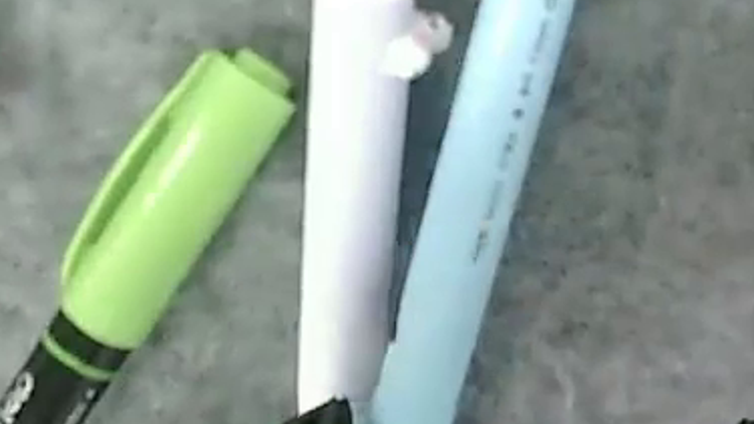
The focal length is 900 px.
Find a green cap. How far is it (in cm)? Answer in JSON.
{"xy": [153, 230], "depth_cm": 11.6}
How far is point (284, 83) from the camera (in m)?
0.116
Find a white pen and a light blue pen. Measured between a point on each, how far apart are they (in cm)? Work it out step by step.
White pen: at (362, 109), depth ≈ 11.0 cm
Light blue pen: at (503, 149), depth ≈ 10.9 cm
Gap in the image plane ≈ 1.8 cm
Depth gap = 11.0 - 10.9 = 0.1 cm
Distance = √(gap in the image plane² + depth gap²) = √(1.8² + 0.1²) = 1.8 cm
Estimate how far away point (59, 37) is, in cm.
11.9
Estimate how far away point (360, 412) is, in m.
0.131
